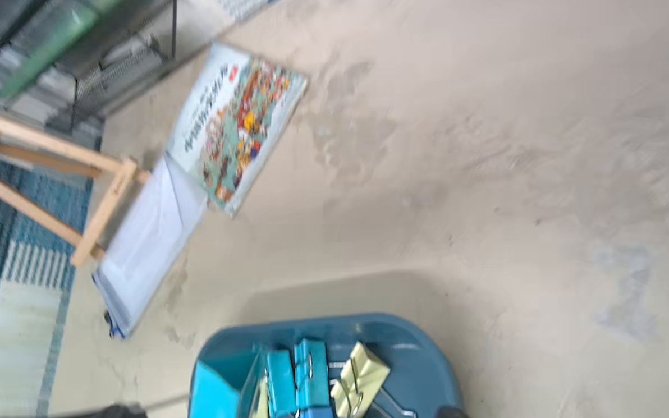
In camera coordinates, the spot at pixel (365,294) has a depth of 37 centimetres.
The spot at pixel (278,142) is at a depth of 49 centimetres.
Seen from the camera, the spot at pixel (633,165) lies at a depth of 30 centimetres.
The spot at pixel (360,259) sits 38 centimetres from the camera.
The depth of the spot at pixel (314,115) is 47 centimetres.
